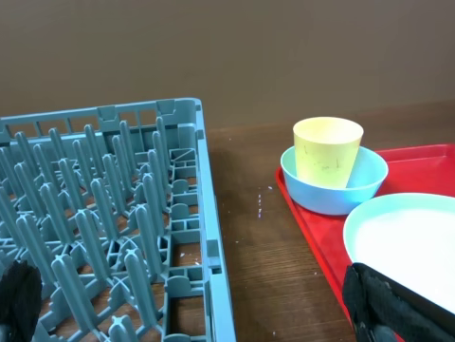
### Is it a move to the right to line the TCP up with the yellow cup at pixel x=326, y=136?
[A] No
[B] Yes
B

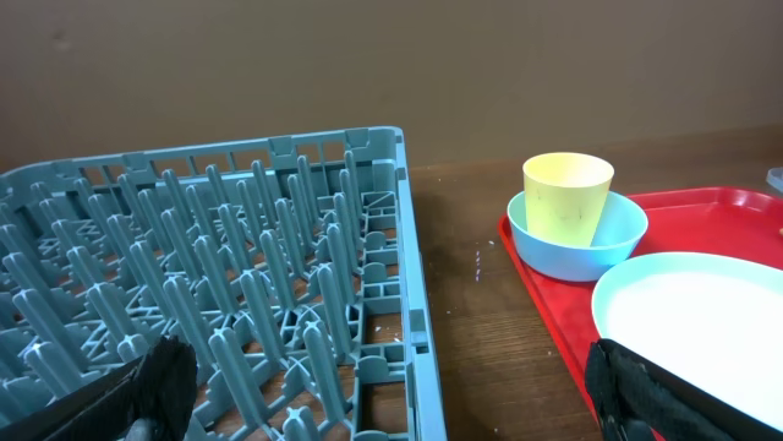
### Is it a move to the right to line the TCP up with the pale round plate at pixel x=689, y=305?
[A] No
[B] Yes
B

